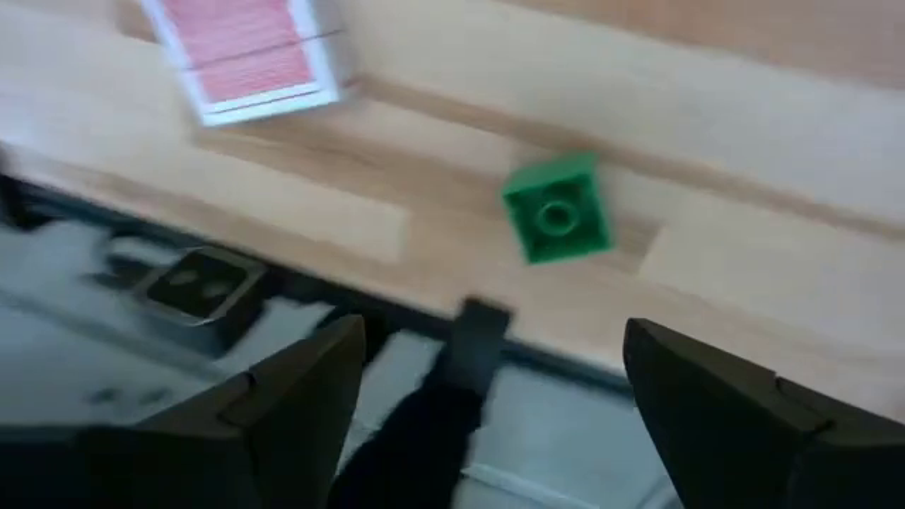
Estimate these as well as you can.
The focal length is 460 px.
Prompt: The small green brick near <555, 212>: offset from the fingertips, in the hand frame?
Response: 26 mm right, 12 mm up, 68 mm forward

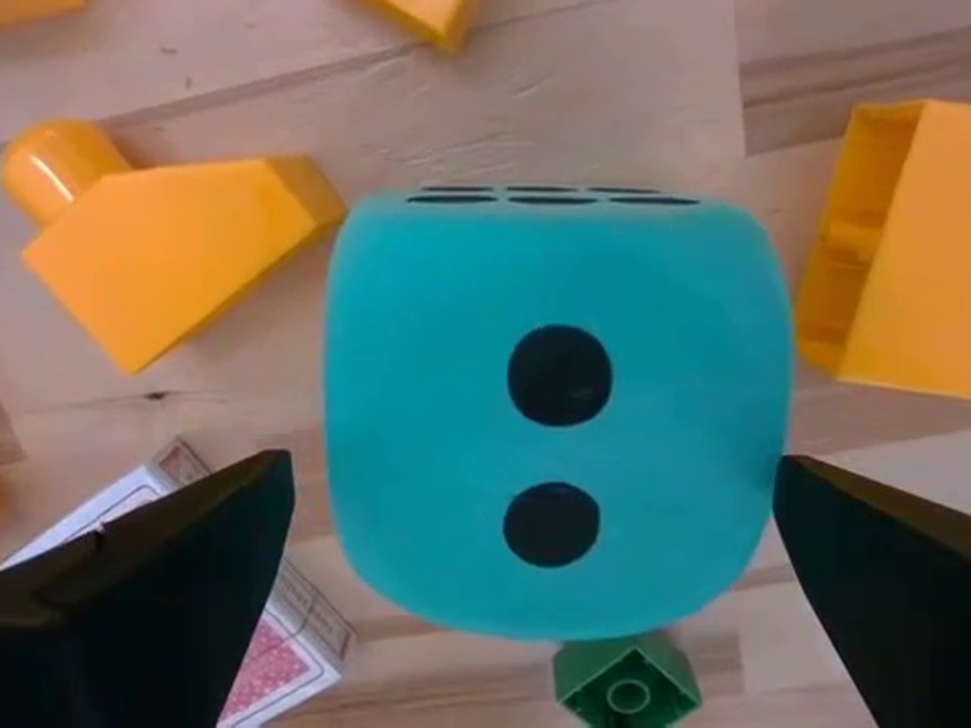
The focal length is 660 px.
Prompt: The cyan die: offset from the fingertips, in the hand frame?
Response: 3 mm right, 7 mm up, 3 mm forward

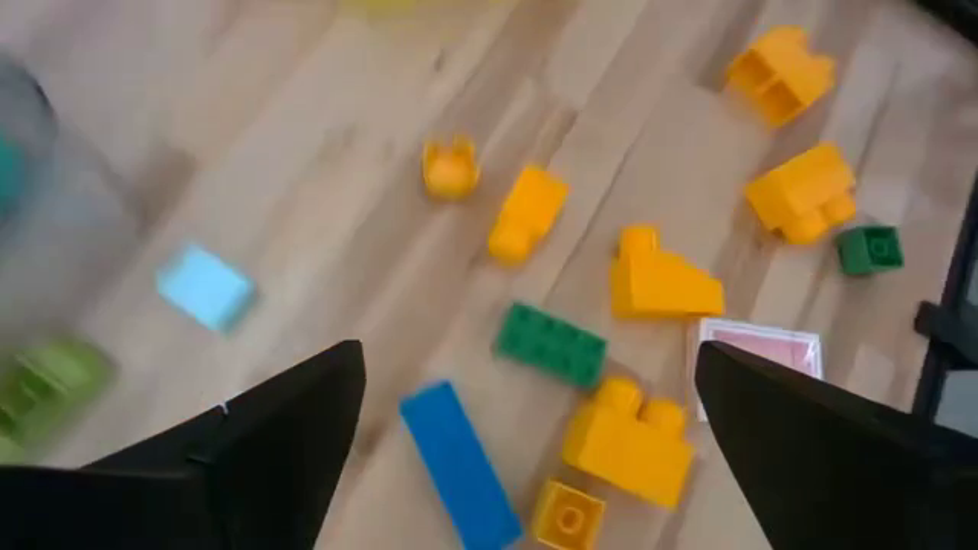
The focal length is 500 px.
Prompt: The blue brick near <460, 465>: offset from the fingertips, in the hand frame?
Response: 28 mm left, 137 mm down, 129 mm forward

